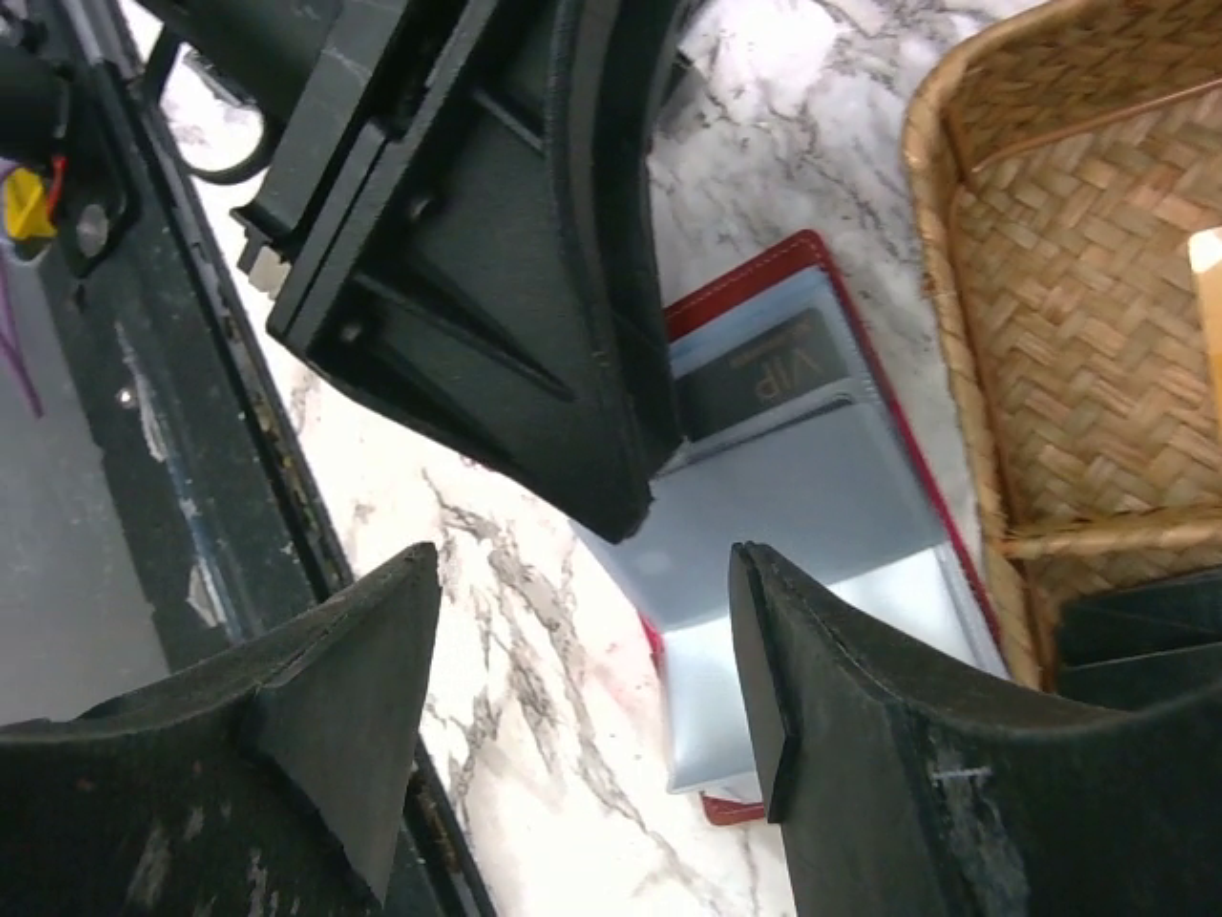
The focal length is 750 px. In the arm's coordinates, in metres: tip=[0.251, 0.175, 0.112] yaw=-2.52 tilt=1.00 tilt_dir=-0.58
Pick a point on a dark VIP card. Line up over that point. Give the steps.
Dark VIP card: at (787, 362)
Spot straight below the gripper: (757, 534)
Gap right in the image ≈ 0.015 m
Gap up in the image ≈ 0.051 m
Image right, in the arm's axes = (cos(yaw), sin(yaw)) = (cos(-2.52), sin(-2.52)) = (-0.813, -0.582)
Image up, in the arm's axes = (-sin(yaw), cos(yaw)) = (0.582, -0.813)
Move = gap right · image right + gap up · image up = 0.015 · (-0.813, -0.582) + 0.051 · (0.582, -0.813) = (0.017, -0.050) m
Target = tip + move = (0.251, 0.175) + (0.017, -0.050) = (0.268, 0.125) m
Length of the move = √(0.017² + (-0.050)²) = 0.053 m
Lined up before moving (within 0.02 m)? 0.053 ≥ 0.02, so no
